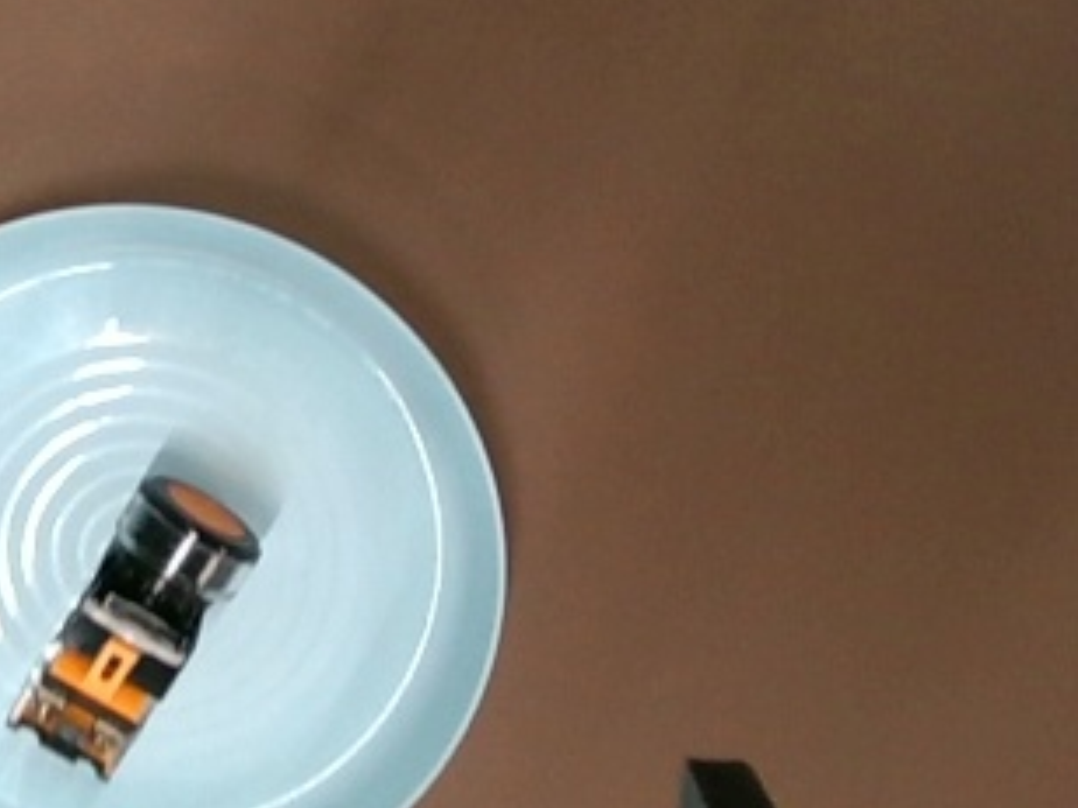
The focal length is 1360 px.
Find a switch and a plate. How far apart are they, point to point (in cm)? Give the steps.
Switch: at (138, 617), depth ~ 32.1 cm
Plate: at (393, 379), depth ~ 33.9 cm
Gap in the image plane ~ 8.2 cm
Depth gap = 33.9 - 32.1 = 1.8 cm
Straight-line distance = sqrt(gap in the image plane**2 + depth gap**2) = sqrt(8.2**2 + 1.8**2) = 8.4 cm
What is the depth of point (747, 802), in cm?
13.8
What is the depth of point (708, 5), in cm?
34.2
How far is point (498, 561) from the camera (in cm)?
34.3
